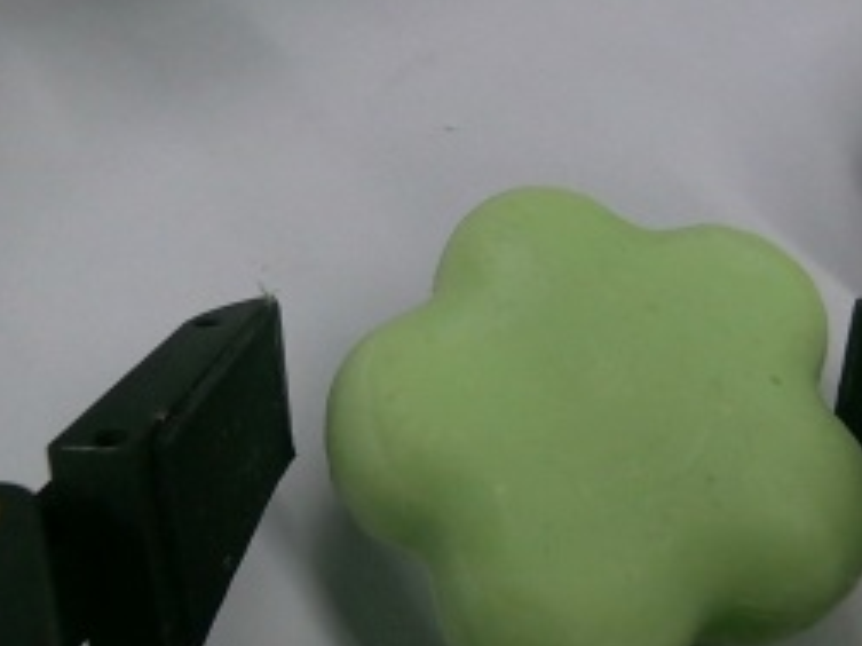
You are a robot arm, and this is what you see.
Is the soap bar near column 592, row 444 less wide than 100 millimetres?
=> yep
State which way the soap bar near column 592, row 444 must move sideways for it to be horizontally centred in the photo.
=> left
